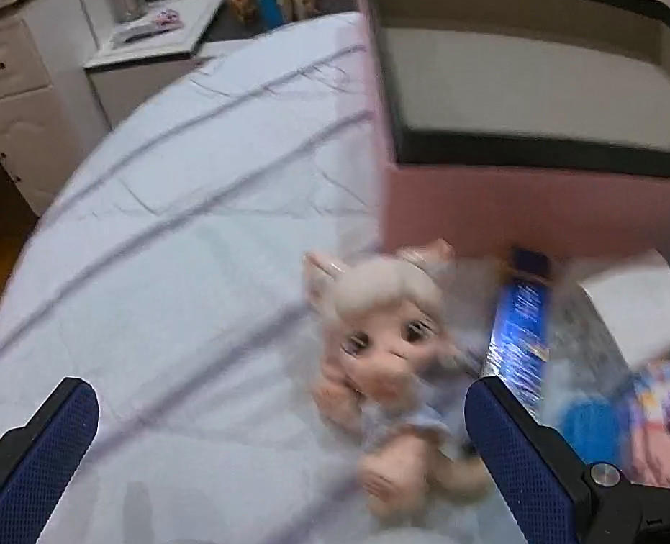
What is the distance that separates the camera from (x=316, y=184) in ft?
0.65

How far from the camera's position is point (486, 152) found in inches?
5.39

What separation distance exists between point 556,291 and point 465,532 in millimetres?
98

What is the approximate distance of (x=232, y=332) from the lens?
0.505 feet

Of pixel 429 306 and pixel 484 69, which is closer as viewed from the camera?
pixel 429 306

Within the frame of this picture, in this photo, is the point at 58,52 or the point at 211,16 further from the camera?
the point at 211,16

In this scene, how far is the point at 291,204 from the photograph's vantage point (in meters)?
0.19

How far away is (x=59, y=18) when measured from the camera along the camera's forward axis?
75.3cm

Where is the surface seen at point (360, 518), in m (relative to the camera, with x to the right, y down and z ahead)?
(0.010, 0.073, 0.117)

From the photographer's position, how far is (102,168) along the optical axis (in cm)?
21.3

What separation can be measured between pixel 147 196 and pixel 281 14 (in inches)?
37.43

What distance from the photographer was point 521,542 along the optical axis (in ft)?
0.36

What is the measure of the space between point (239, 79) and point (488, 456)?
0.829ft

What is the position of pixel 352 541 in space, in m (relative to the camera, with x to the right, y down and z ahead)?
(0.007, 0.078, 0.112)

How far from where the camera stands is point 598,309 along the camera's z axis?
0.14 m

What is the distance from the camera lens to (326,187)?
0.20 meters

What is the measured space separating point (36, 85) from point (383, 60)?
3.163 ft

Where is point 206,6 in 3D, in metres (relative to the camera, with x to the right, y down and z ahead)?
(-0.333, -0.733, 1.026)

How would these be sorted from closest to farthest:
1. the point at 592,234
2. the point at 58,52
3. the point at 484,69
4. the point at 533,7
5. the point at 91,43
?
1. the point at 592,234
2. the point at 484,69
3. the point at 533,7
4. the point at 58,52
5. the point at 91,43

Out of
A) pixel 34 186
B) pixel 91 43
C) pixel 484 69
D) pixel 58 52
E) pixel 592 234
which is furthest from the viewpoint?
pixel 34 186

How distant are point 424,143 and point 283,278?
72mm

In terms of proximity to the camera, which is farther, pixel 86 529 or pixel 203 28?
pixel 203 28

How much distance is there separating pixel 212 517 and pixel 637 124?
311 mm
